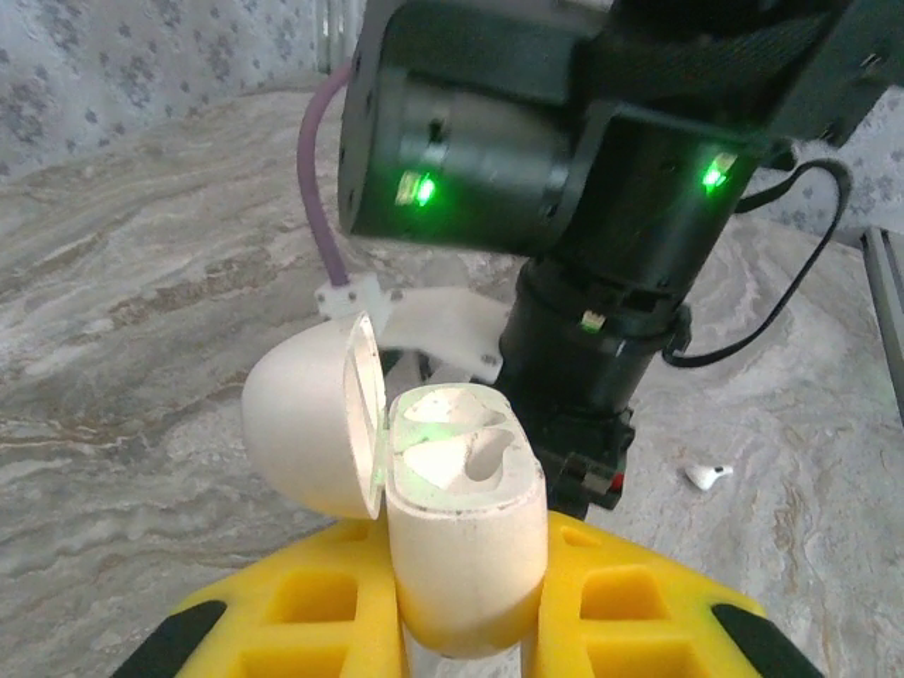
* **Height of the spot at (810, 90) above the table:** 23.0 cm
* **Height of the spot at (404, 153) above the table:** 20.2 cm
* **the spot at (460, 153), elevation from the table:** 20.2 cm
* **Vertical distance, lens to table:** 26.1 cm
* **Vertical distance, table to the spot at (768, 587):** 0.0 cm
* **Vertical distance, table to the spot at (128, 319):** 0.0 cm
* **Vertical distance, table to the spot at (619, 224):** 18.0 cm
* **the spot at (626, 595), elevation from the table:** 19.4 cm
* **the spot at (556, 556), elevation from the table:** 19.3 cm
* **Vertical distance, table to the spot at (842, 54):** 23.8 cm
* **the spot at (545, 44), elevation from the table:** 22.7 cm
